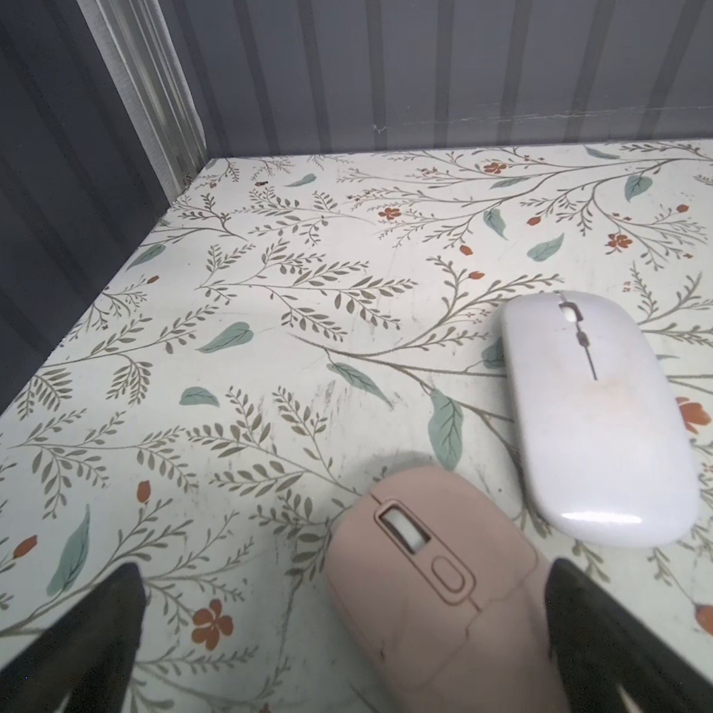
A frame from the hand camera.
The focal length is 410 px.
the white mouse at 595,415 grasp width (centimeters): 6
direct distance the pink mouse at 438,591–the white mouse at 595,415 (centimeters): 9
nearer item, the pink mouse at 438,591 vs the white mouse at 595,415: pink mouse
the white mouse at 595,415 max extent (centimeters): 10
